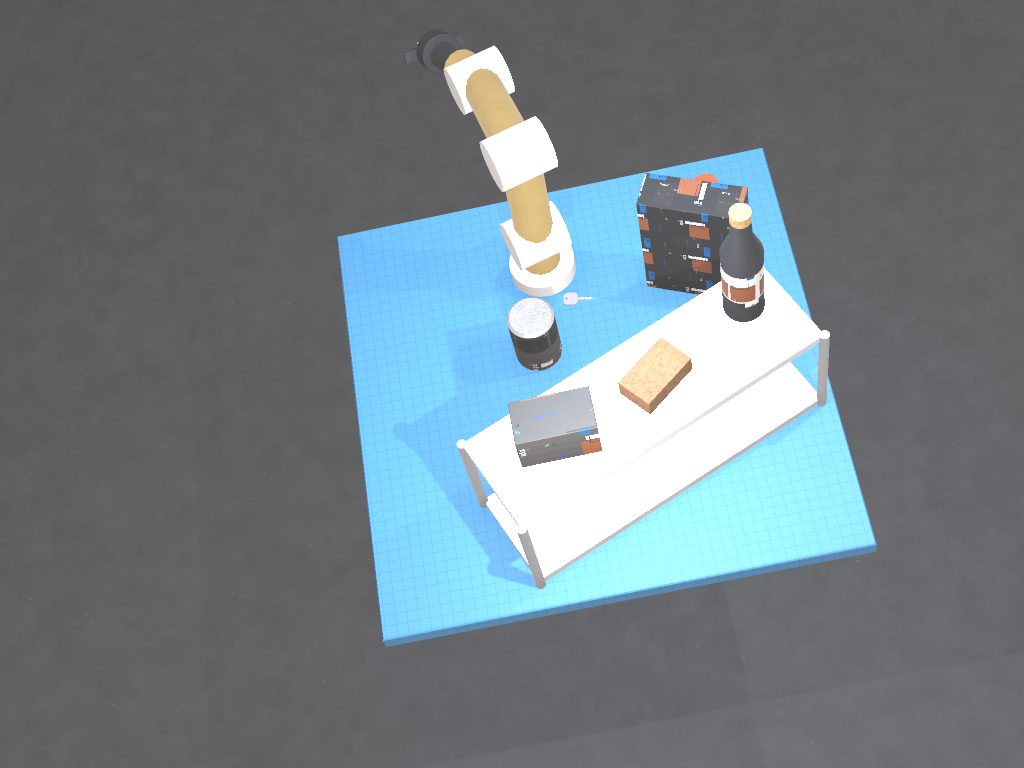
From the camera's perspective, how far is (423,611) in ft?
7.79

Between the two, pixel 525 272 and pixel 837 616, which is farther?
pixel 837 616

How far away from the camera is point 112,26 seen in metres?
3.98

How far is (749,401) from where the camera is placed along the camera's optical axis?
2.45 m

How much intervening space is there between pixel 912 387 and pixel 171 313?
5.208ft

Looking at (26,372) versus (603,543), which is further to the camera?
(26,372)

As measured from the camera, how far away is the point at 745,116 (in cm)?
356.0

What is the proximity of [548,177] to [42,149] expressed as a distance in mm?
1227

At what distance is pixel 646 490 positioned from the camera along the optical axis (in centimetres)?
240.1

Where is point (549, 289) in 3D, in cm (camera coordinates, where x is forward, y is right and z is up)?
(258.9, 6.0, 15.2)

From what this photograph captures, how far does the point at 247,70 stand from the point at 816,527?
6.811ft

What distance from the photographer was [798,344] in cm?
226.9

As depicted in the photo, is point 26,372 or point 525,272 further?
point 26,372

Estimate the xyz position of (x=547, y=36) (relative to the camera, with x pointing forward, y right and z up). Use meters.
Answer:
(3.756, 0.083, 0.812)

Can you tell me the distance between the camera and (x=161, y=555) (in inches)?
127.66

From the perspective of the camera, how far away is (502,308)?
2611mm

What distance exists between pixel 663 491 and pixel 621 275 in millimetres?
401
